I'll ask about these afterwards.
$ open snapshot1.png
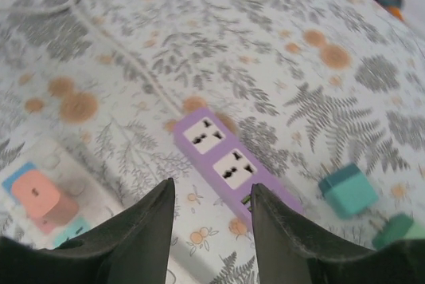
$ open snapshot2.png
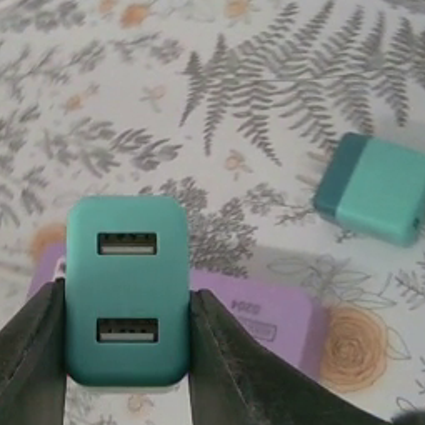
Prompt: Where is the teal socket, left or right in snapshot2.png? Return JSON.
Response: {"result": "left"}

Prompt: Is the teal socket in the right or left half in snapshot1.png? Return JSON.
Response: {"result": "right"}

